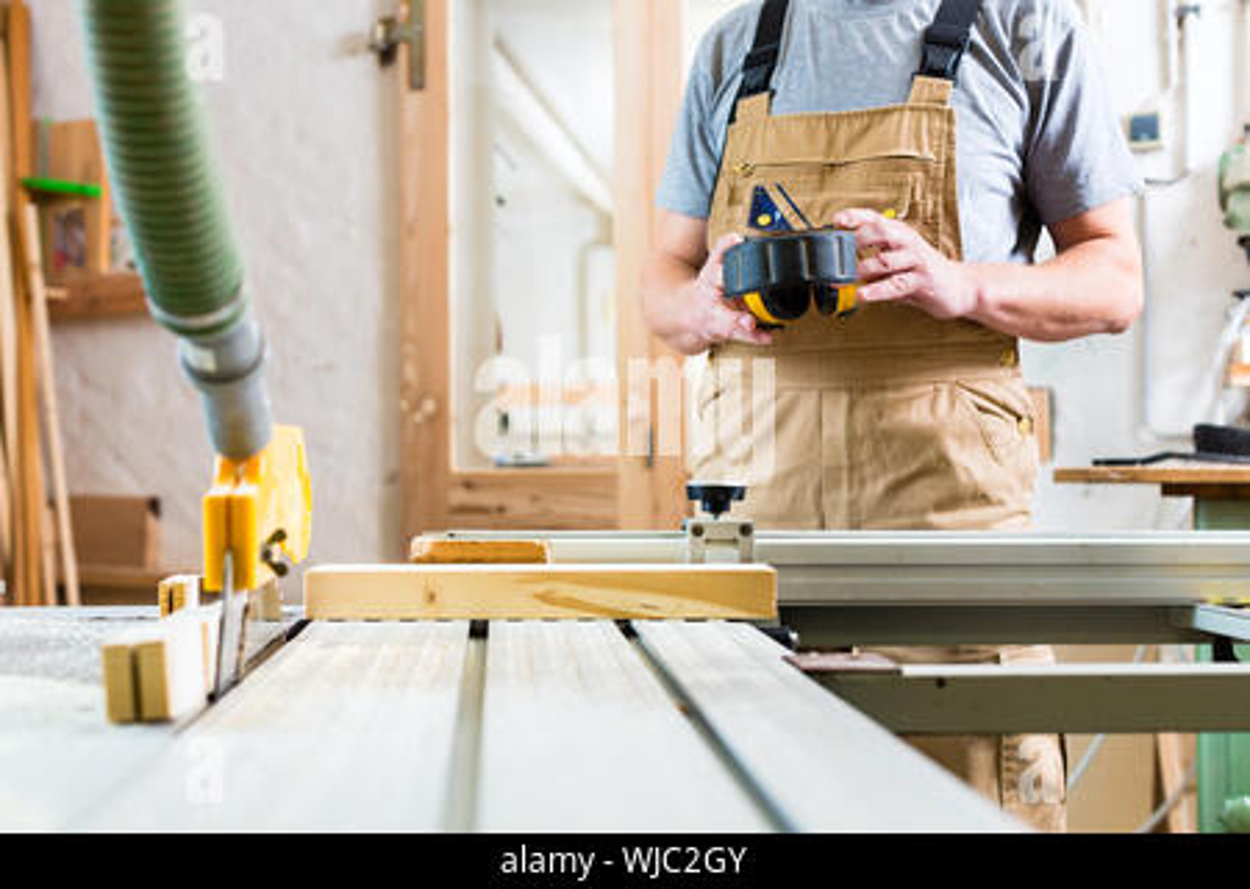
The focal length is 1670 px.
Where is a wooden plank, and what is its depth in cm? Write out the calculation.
Position in the image: (543, 593)
Edges: (304, 593), (776, 593)
Size in pixels = 776 − 304 = 472 px
Real size ≈ 48.0 cm
Depth = focal length × real size ÷ size in pixels = 1670 × 48.0 ÷ 472 = 169.8 cm
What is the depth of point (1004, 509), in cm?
238.3
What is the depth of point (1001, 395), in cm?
239.4
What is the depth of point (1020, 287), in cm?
231.3
